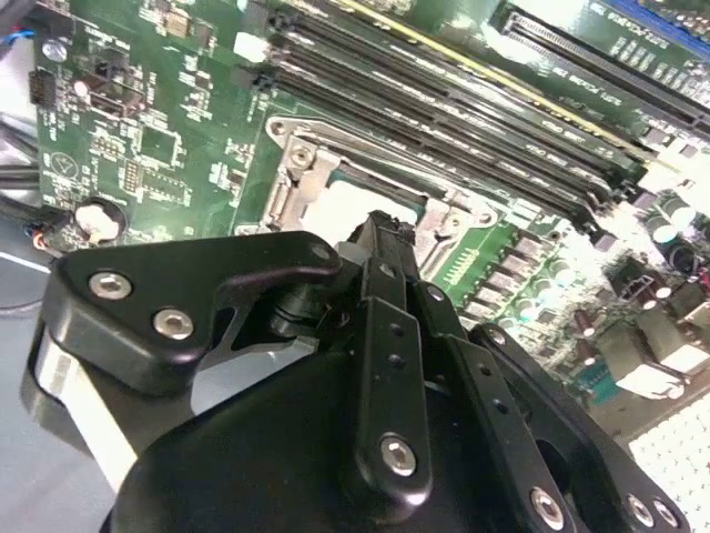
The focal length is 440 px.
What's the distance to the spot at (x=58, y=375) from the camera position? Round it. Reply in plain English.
About 3 inches.
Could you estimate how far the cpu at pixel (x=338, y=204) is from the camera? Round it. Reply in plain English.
About 7 inches.
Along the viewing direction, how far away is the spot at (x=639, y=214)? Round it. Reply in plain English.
Roughly 7 inches from the viewpoint.
